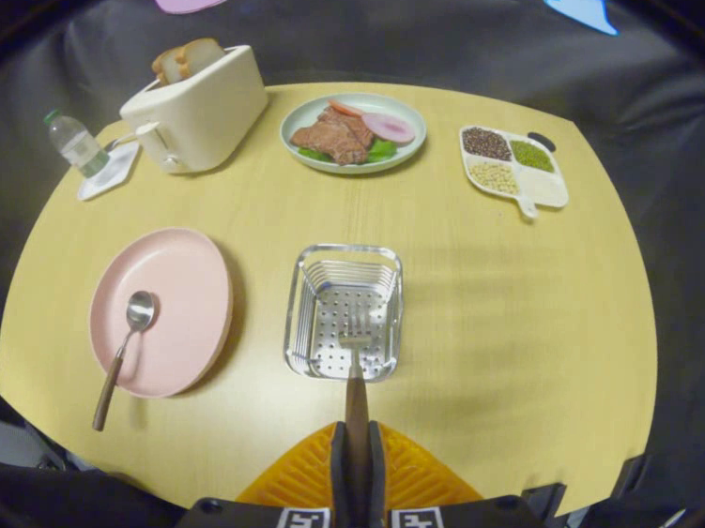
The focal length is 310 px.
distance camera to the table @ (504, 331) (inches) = 12
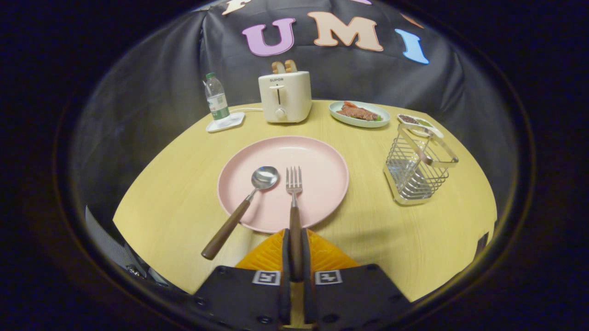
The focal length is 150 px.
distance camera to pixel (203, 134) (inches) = 18
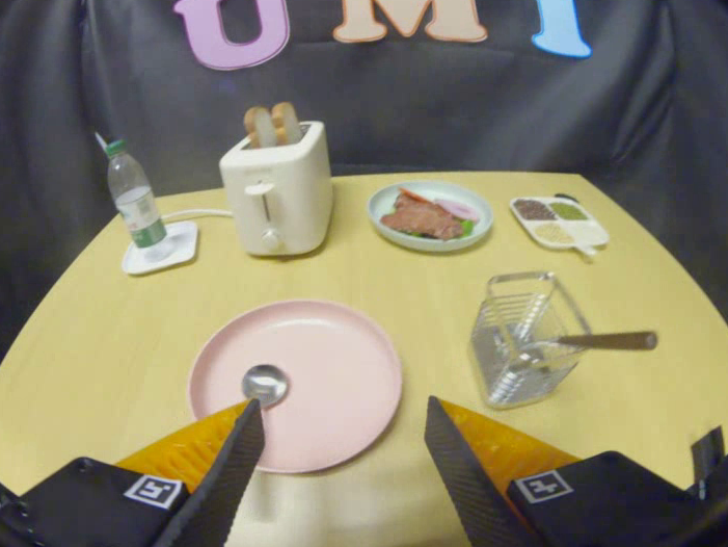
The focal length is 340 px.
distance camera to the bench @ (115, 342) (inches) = 14
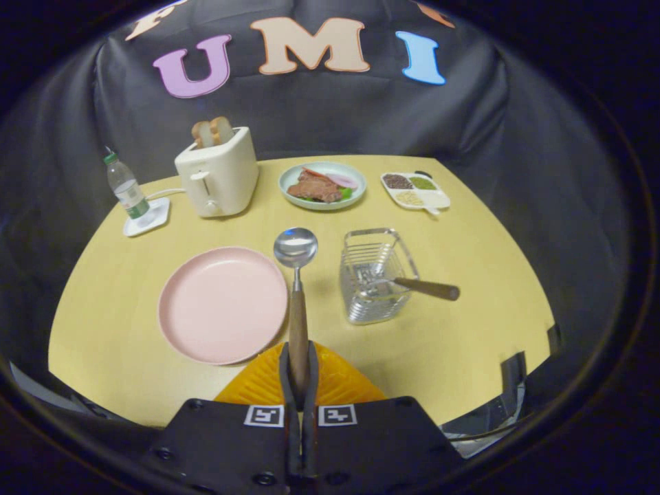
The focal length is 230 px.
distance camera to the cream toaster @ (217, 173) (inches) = 14
